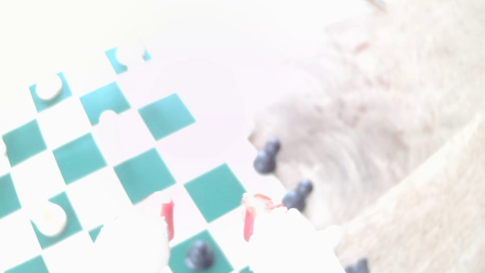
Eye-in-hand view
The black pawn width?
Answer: 1.8 centimetres
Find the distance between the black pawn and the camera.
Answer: 23.8 centimetres
